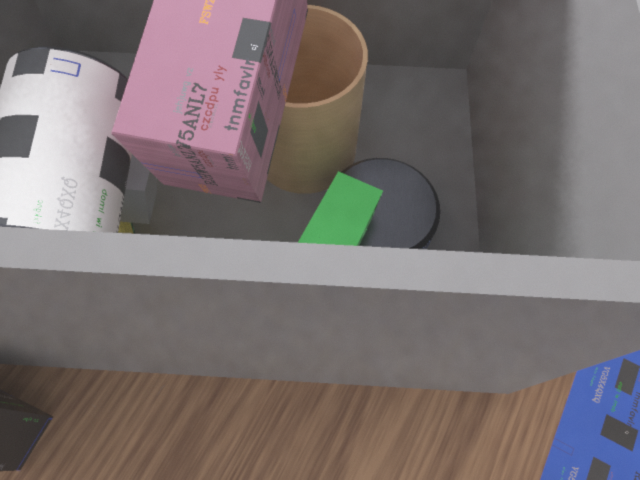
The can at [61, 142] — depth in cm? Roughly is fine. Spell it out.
twenty-six centimetres
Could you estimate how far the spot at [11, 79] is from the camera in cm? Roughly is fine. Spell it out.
twenty-seven centimetres
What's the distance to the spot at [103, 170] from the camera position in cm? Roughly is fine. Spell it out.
twenty-seven centimetres
